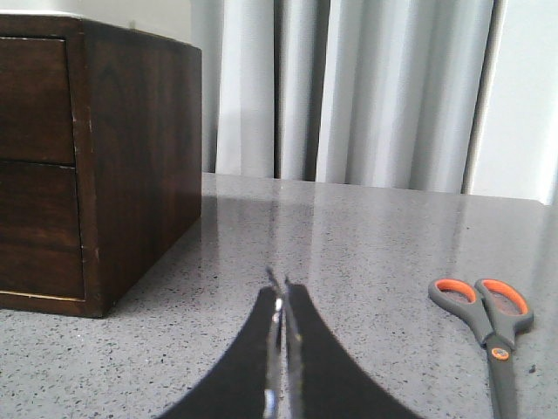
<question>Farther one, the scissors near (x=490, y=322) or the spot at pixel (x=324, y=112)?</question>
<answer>It would be the spot at pixel (x=324, y=112).</answer>
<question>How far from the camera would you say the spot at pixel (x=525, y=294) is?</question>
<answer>Around 39.5 cm.</answer>
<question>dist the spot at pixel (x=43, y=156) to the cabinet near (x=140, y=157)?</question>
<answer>I'd say 8.1 cm.</answer>
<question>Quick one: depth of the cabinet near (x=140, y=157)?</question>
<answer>It's 35.2 cm away.</answer>
